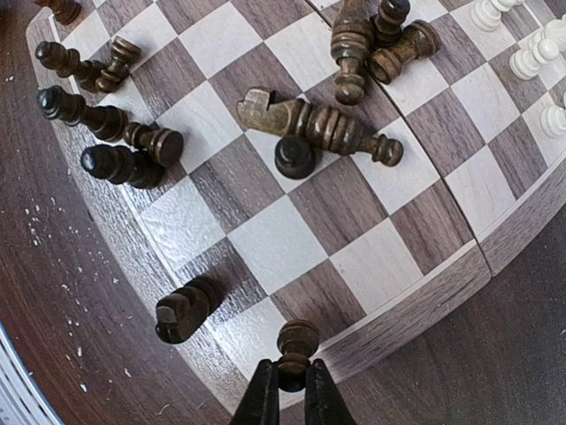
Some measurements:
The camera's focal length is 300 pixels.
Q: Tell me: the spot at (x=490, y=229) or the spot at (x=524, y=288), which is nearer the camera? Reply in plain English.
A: The spot at (x=490, y=229) is nearer.
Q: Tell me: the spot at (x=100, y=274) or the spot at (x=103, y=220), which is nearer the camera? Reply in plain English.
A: The spot at (x=103, y=220) is nearer.
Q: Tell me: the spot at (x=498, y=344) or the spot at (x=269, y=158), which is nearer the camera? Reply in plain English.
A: The spot at (x=269, y=158) is nearer.
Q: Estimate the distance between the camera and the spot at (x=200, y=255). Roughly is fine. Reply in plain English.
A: 12 cm.
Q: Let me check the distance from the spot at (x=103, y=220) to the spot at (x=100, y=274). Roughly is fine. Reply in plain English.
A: 5 cm or so.
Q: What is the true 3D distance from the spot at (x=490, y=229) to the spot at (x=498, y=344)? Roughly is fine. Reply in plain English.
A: The distance is about 9 cm.
